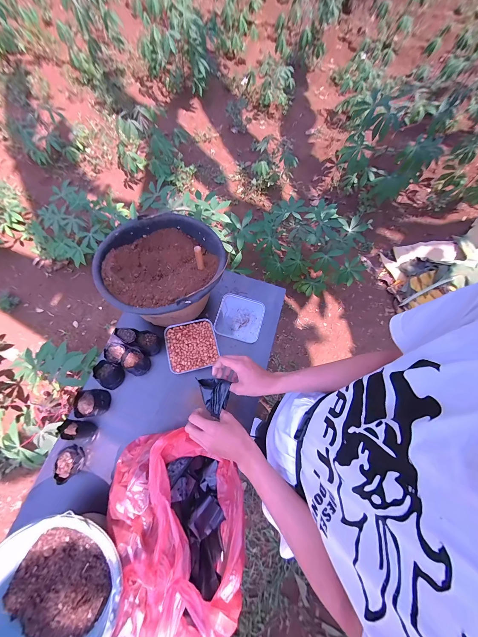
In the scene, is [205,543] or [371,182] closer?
[205,543]

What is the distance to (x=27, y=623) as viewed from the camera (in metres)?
0.454

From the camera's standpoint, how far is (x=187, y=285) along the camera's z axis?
0.616 m

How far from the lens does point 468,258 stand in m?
1.988

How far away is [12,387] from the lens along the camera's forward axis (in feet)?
4.488

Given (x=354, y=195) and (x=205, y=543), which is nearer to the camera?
(x=205, y=543)

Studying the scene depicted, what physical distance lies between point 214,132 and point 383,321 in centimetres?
210.0

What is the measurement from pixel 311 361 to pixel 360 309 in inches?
23.36

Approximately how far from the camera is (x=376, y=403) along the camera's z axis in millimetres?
296

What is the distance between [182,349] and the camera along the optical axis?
72.9 cm

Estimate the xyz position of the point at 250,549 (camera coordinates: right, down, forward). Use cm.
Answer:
(5.5, 112.9, 115.5)

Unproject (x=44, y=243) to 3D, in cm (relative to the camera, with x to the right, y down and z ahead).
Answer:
(-118.0, -45.5, 143.3)

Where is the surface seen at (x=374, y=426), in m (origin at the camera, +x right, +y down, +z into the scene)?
(0.158, 0.126, 0.276)

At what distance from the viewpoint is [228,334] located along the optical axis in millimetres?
788

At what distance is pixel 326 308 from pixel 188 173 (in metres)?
1.468

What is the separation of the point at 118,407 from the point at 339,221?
4.509 feet

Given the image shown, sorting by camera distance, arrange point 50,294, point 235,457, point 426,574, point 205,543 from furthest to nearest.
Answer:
point 50,294, point 205,543, point 235,457, point 426,574

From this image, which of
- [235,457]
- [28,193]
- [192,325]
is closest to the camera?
[235,457]

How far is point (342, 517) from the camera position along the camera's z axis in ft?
0.924

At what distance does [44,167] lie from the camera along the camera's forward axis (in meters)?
1.850

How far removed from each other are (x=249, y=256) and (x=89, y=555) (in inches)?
63.51

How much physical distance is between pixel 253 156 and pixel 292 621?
9.481 ft
